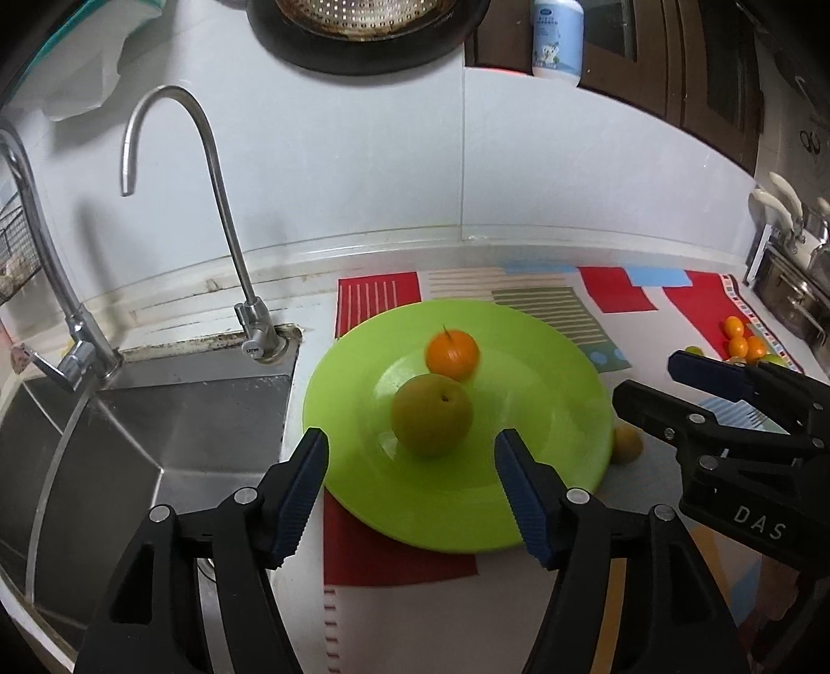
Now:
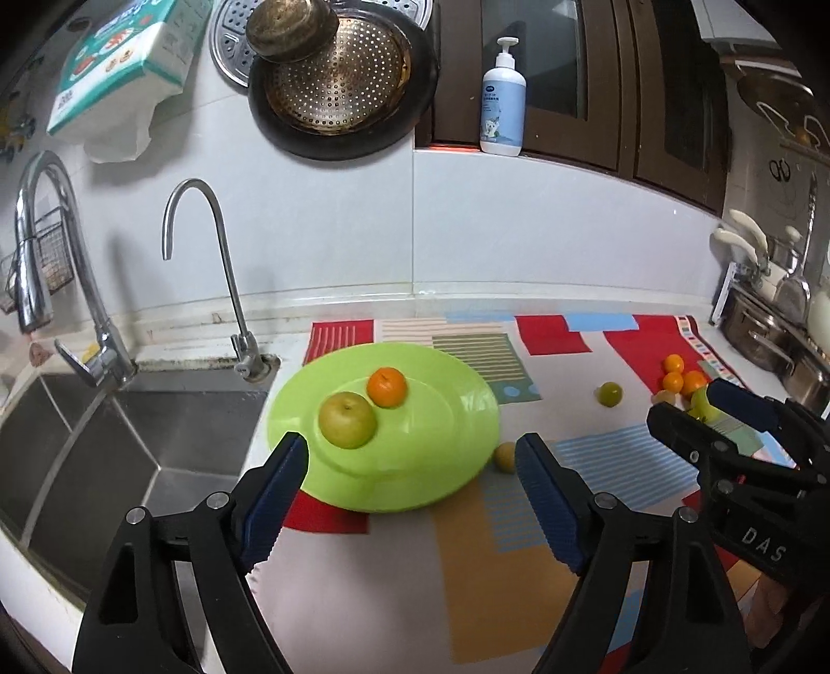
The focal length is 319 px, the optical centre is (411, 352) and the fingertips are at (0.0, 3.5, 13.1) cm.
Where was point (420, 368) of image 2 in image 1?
[491, 331]
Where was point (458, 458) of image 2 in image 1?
[568, 449]
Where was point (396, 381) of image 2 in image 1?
[464, 348]
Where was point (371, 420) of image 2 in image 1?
[466, 410]
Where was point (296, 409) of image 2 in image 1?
[338, 399]
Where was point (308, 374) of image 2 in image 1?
[347, 347]
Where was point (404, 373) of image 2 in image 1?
[474, 337]
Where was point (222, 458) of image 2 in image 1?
[235, 456]
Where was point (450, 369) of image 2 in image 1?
[531, 331]
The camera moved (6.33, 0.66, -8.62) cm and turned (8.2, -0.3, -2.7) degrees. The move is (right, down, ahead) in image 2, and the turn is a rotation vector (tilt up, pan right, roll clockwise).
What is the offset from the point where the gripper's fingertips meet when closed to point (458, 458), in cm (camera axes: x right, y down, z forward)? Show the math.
Match in image 1: (568, 449)
Lens distortion: too large to triangulate
Estimated depth ≈ 25.8 cm
Right of the camera ≈ 4.0 cm
Down from the camera ≈ 8.9 cm
Offset = (right, down, depth) - fingertips = (4.0, 8.9, 25.8) - (0.0, 3.5, 13.1) = (4.0, 5.4, 12.7) cm
Between the fingers? no
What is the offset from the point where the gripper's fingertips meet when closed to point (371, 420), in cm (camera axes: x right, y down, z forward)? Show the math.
Match in image 1: (466, 410)
Lens distortion: small
Corrected for the turn = (466, 410) rotated by (-8.2, 0.3, 2.7) degrees = (466, 462)
Parallax in x = 466 - 371 = 95 px
Pixels from centre = 466 - 411 = 55 px
Depth = (focal length × move right - pixels from centre × move ahead) / parallax = (319 × 6.33 - 55 × (-8.62)) / 95 = (2019.27 - (-474.1)) / 95 = 2493.37 / 95 = 26.2 cm
Right of the camera ≈ -3.4 cm
Down from the camera ≈ 5.7 cm
Offset = (right, down, depth) - fingertips = (-3.4, 5.7, 26.2) - (0.0, 3.5, 13.1) = (-3.4, 2.2, 13.1) cm
Between the fingers? no
